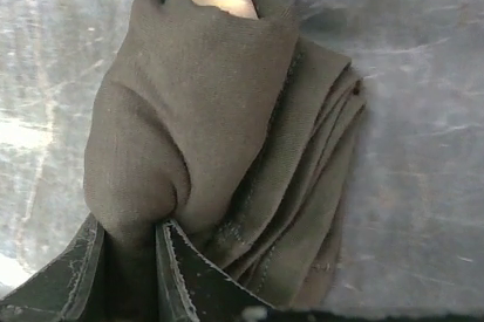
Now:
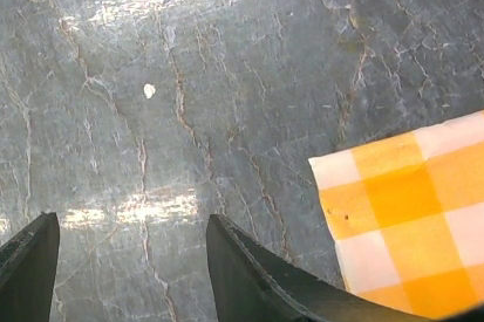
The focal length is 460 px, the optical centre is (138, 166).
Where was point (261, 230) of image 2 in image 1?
out of view
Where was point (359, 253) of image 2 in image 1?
out of view
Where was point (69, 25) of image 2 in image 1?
hidden
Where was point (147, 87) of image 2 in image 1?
hidden
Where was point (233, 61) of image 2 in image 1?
[390, 148]
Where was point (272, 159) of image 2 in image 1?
out of view
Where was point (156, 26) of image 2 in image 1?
hidden
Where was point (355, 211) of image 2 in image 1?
out of view
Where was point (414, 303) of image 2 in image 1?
out of view
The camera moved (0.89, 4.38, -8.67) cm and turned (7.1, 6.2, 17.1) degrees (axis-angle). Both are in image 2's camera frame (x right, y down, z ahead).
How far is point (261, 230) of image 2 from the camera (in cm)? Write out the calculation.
Match in image 1: out of view, so can't triangulate
Depth by eye ≈ 22.8 cm
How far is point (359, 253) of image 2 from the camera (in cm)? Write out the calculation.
Match in image 1: out of view, so can't triangulate
Depth by eye ≈ 20.9 cm
